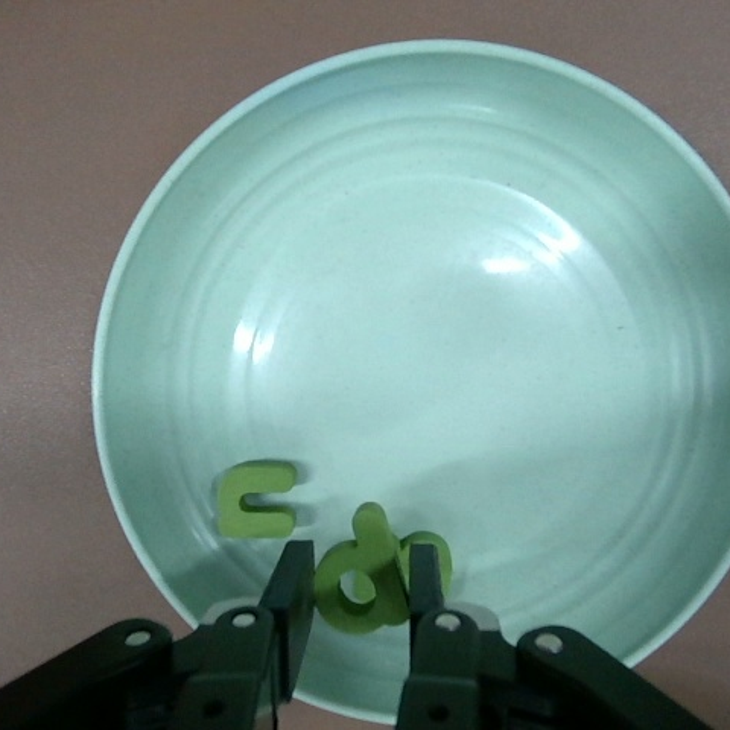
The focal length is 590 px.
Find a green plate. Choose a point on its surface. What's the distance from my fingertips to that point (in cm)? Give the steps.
Where the fingertips would meet: pixel (360, 594), depth ≈ 16.4 cm
Green plate: pixel (441, 280), depth ≈ 18.8 cm
Forward = object depth - fingertip depth = 18.8 - 16.4 = 2.4 cm
Right of the fingertips ≈ 2.5 cm
Down from the fingertips ≈ -9.1 cm
Straight-line distance = sqrt(forward^2 + right^2 + down^2) = sqrt(2.4^2 + 2.5^2 + (-9.1)^2) = 9.7 cm
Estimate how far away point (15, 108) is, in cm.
18.7
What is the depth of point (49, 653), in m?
0.205
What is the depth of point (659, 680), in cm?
20.5
